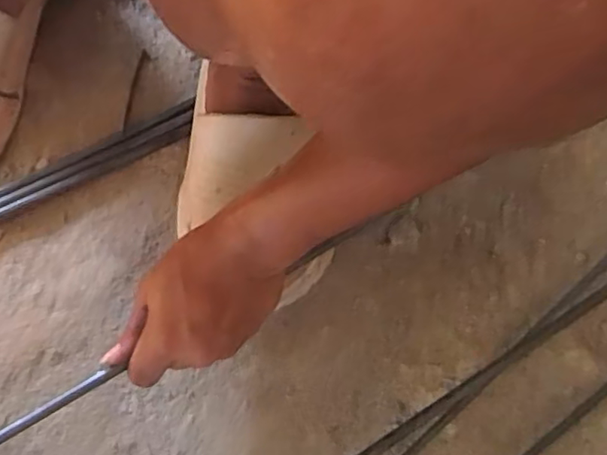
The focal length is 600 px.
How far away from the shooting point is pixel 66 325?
440 millimetres

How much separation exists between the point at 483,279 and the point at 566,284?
6.3 cm

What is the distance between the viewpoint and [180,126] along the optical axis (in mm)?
503

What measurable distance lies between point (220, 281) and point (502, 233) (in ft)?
0.857

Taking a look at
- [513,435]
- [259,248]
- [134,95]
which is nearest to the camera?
[259,248]

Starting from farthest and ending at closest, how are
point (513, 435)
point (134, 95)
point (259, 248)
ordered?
point (134, 95)
point (513, 435)
point (259, 248)

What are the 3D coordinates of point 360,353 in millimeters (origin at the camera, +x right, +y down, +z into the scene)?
(43, 101, 471)

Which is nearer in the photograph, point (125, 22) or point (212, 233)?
point (212, 233)

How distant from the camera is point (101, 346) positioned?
442 mm

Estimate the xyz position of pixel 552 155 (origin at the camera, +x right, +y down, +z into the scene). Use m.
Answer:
(0.199, -0.055, 0.540)

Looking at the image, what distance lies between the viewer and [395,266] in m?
0.496

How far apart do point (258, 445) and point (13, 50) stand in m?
0.372

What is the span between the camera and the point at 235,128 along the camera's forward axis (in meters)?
0.420

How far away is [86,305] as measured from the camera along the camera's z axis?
1.471ft

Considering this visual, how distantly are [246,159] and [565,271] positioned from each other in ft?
0.902

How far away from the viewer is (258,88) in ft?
1.409

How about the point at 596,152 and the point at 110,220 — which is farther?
the point at 596,152

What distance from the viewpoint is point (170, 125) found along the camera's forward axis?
1.652ft

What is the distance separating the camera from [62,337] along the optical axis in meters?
0.436

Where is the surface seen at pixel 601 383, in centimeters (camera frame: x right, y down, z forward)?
(22.1, 12.1, 47.6)

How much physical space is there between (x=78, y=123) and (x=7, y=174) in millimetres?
74

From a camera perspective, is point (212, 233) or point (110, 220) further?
point (110, 220)
